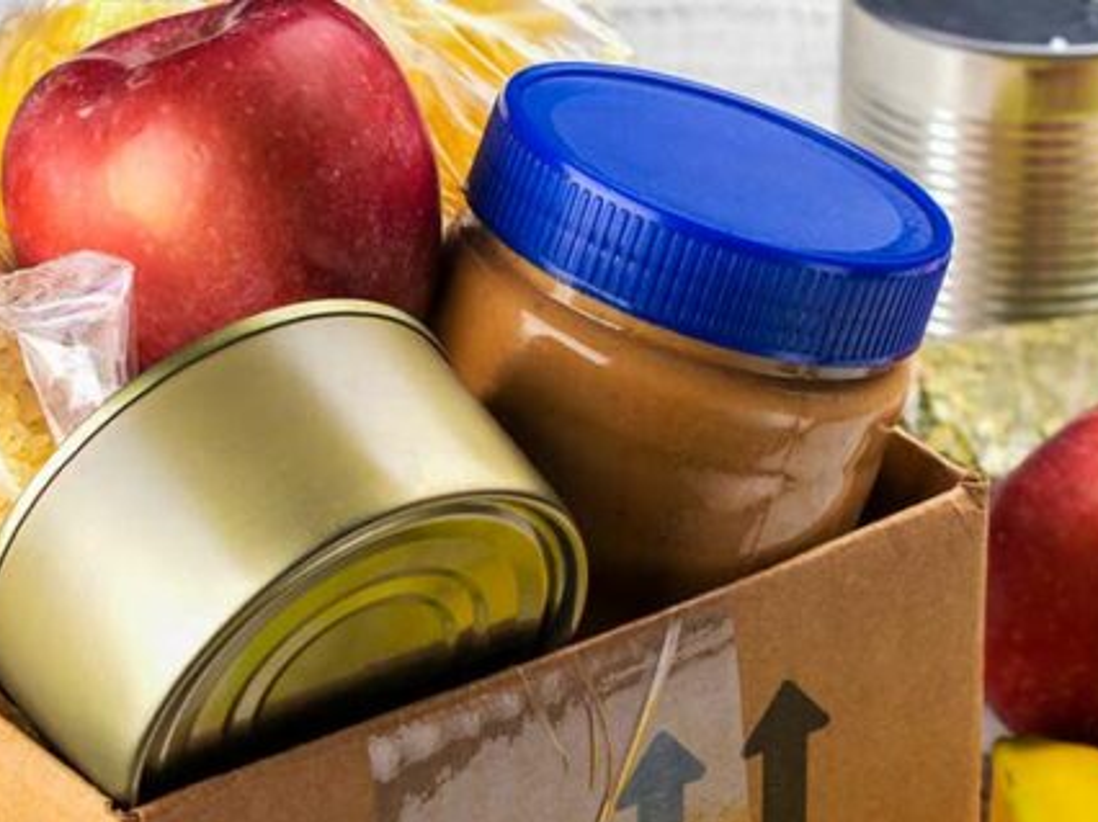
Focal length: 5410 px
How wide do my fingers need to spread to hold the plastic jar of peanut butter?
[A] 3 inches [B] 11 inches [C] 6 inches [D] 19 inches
[A] 3 inches

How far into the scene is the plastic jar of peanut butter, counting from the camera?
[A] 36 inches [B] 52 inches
[A] 36 inches

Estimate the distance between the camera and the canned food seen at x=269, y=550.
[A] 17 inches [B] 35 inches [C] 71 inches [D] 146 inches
[B] 35 inches

